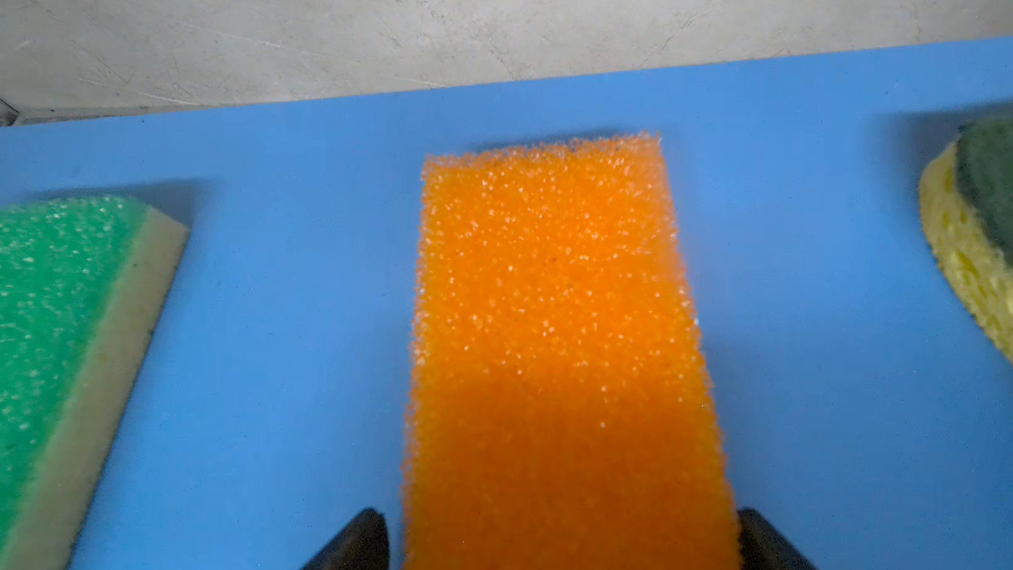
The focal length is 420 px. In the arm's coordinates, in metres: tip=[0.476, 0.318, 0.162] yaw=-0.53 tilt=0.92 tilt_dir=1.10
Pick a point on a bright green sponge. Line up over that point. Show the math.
Bright green sponge: pixel (81, 258)
Going straight down, the gripper lands at: (556, 526)
Offset right in the image ≈ -0.132 m
Offset up in the image ≈ 0.064 m
Image right, in the arm's axes = (cos(yaw), sin(yaw)) = (cos(-0.53), sin(-0.53)) = (0.863, -0.506)
Image up, in the arm's axes = (-sin(yaw), cos(yaw)) = (0.506, 0.863)
Move = offset right × image right + offset up × image up = -0.132 × (0.863, -0.506) + 0.064 × (0.506, 0.863) = (-0.082, 0.122) m
Target = tip + move = (0.476, 0.318) + (-0.082, 0.122) = (0.394, 0.440) m
Length of the move = √((-0.082)² + 0.122²) = 0.147 m
Lined up before the move (within 0.02 m)? 0.147 ≥ 0.02, so no
